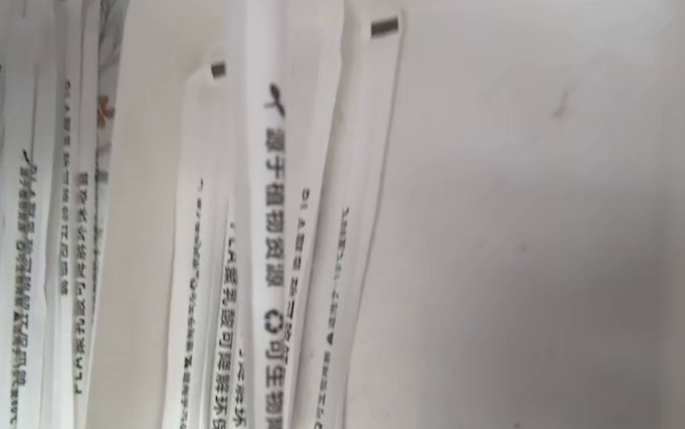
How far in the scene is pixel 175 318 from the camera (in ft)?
0.615

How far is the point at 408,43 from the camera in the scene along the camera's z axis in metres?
0.203

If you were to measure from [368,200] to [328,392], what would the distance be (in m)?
0.066

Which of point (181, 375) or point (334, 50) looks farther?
point (334, 50)

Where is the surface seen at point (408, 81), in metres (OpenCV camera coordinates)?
(0.022, -0.044, 0.199)

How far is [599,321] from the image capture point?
171 millimetres

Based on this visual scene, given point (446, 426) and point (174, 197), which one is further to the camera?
point (174, 197)

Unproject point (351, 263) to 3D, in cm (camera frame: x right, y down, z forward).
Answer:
(0.2, 1.7, 18.6)

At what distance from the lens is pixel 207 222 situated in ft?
0.637

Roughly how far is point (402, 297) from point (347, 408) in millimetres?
41

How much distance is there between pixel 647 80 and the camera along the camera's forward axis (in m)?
0.186

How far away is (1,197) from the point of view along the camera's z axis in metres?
0.216

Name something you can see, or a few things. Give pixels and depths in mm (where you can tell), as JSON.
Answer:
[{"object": "box", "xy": [564, 237], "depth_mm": 178}, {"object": "single straw", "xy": [263, 158]}]

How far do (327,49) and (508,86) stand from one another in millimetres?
67

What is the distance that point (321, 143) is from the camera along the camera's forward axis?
198 millimetres

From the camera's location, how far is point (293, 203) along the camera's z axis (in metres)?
0.193
